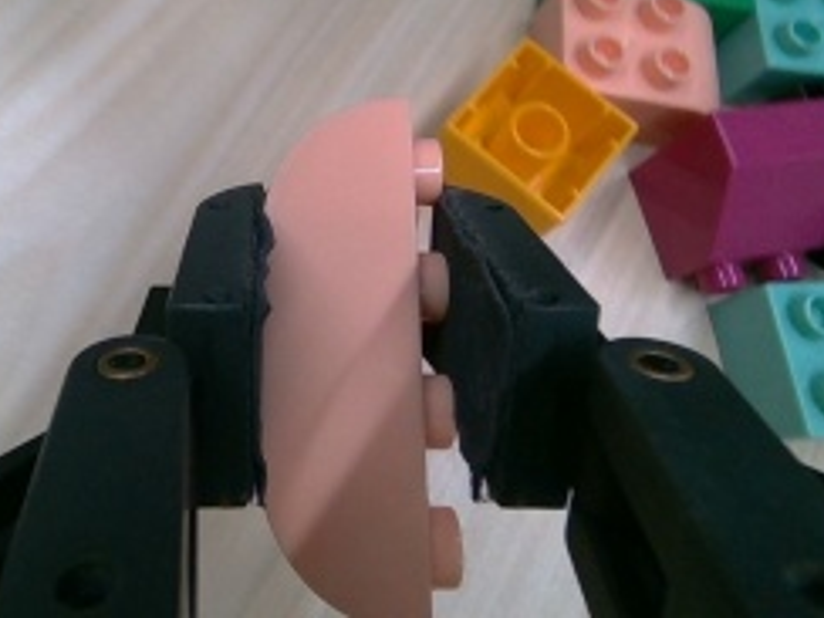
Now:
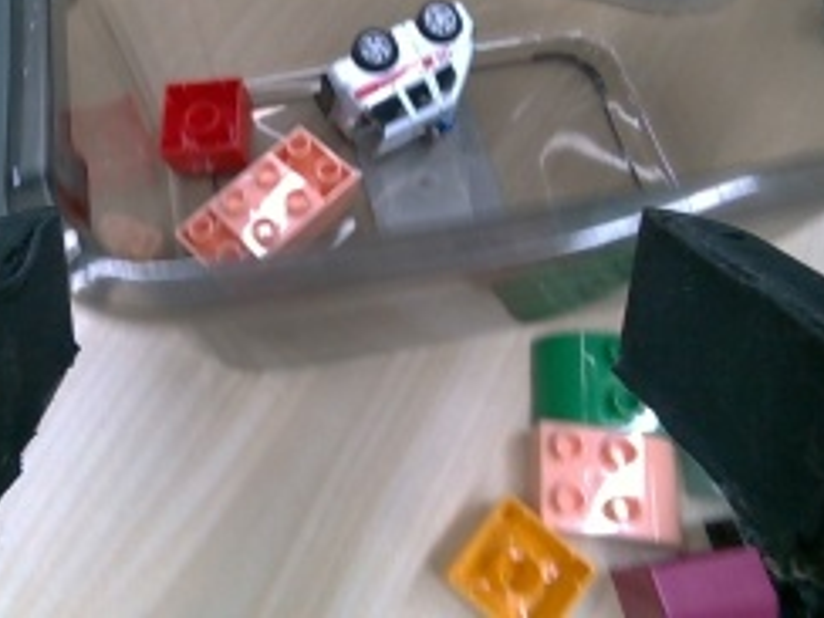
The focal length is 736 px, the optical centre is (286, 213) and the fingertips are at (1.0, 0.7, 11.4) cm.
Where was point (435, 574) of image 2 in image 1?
[431, 137]
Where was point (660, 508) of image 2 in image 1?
[707, 77]
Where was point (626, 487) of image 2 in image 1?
[670, 46]
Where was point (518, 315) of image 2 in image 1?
out of view
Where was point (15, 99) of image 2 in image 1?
out of view
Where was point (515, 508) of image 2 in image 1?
[534, 53]
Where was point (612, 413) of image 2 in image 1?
out of view
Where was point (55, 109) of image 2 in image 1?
out of view
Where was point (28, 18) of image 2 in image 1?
out of view
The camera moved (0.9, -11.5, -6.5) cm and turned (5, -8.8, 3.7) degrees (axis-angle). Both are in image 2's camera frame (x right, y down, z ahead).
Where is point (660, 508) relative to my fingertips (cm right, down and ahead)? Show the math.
In image 1: (707, 77)
Lens distortion: small
Without the rotation = (707, 77) rotated by (-5, 8.8, -3.7) degrees = (856, 99)
Shift in y = 99 − 508 = -409 px
Pixels from centre = 99 − 213 = -114 px
Depth = (focal length × move down − pixels from centre × move ahead) / shift = (736 × (-11.5) − (-114) × (-6.5)) / (-409) = (-8464 − 741) / (-409) = -9205 / (-409) = 22.5 cm
Right of the camera ≈ 11.6 cm
Down from the camera ≈ 9.1 cm
From the fingertips = (right, down, depth) − fingertips = (11.6, 9.1, 22.5) − (1.0, 0.7, 11.4) = (10.6, 8.4, 11.1) cm
If I closed now, would that point be between the fingertips? no
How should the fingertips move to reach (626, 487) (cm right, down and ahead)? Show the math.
In image 1: (670, 46)
Lens distortion: small
Without the rotation = (670, 46) rotated by (-5, 8.8, -3.7) degrees = (808, 70)
Shift in y = 70 − 487 = -417 px
Pixels from centre = 70 − 213 = -143 px
Depth = (focal length × move down − pixels from centre × move ahead) / shift = (736 × (-11.5) − (-143) × (-6.5)) / (-417) = (-8464 − 929.5) / (-417) = -9393.5 / (-417) = 22.5 cm
Right of the camera ≈ 10.5 cm
Down from the camera ≈ 8.5 cm
From the fingertips = (right, down, depth) − fingertips = (10.5, 8.5, 22.5) − (1.0, 0.7, 11.4) = (9.5, 7.8, 11.1) cm
If I closed now, would that point be between the fingertips? no
